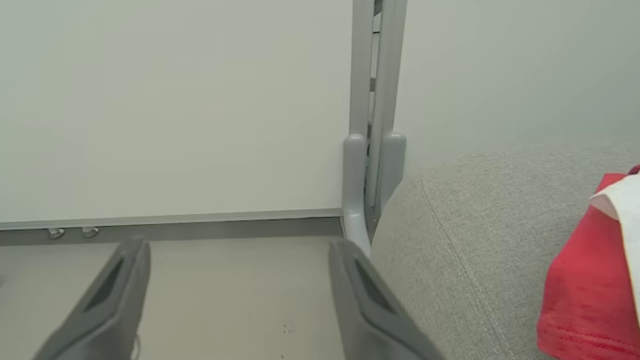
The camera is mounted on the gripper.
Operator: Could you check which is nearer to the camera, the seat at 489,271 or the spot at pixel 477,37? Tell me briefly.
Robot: Closer: the seat at 489,271
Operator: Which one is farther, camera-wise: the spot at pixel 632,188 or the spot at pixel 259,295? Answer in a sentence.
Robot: The spot at pixel 259,295 is further.
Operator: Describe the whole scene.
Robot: A large, plain white panel fills much of the upper left, with a grey metal upright beside it. On the right is a rounded piece covered in light grey fabric, with red and white material lying at its edge. Two dark grey gripper fingers reach in from the bottom of the view.
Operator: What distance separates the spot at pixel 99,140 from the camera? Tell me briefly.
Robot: Estimated at 80.2 cm.
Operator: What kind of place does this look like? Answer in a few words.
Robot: Indoors, beside a pale panel
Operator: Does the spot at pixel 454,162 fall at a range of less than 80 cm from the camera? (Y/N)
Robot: Y.
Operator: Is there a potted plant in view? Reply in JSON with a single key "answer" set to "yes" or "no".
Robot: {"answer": "no"}
